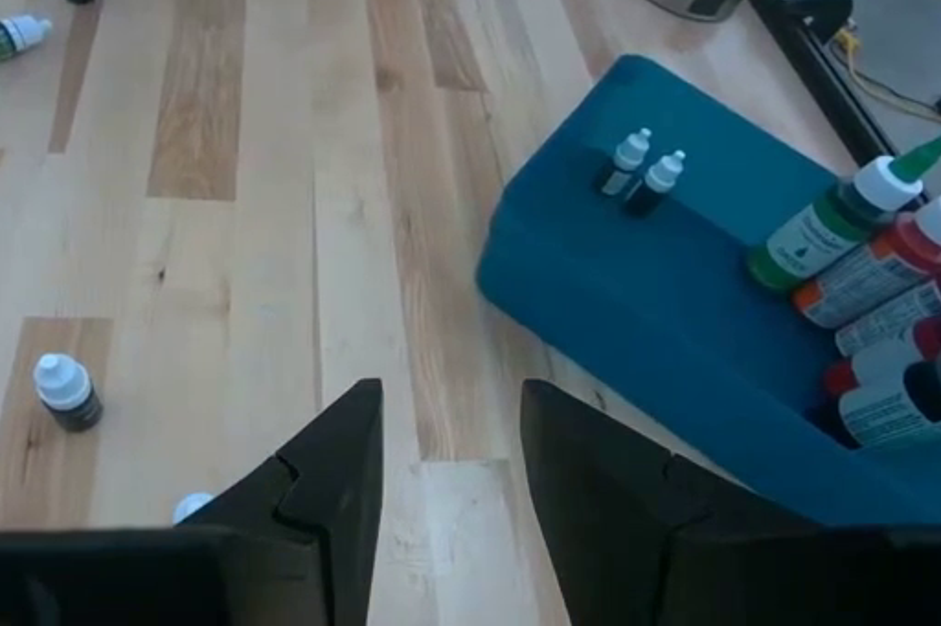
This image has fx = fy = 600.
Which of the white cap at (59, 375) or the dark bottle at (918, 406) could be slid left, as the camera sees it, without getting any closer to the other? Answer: the white cap
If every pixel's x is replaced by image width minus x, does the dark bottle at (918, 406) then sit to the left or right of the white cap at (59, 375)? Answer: left
